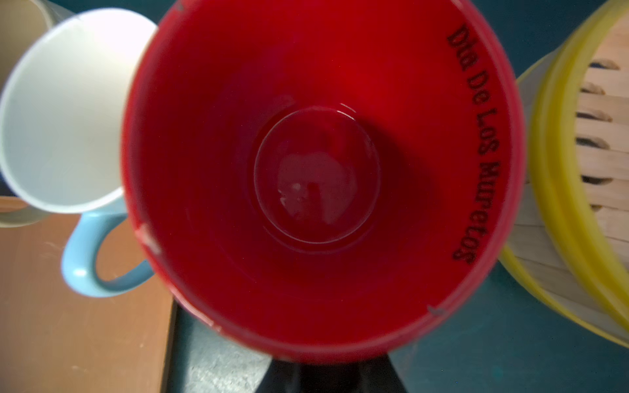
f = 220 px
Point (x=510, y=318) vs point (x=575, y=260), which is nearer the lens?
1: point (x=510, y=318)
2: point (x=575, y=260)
2
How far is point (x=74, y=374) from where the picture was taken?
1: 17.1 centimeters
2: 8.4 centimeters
1
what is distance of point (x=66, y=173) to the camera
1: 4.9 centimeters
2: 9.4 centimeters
2
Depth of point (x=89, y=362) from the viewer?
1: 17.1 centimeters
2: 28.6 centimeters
1
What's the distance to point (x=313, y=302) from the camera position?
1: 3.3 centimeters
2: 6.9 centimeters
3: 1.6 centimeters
2
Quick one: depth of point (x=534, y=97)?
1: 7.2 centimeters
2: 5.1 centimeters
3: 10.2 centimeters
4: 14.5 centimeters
3
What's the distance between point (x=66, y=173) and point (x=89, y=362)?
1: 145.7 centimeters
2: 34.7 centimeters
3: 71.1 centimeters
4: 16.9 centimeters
4
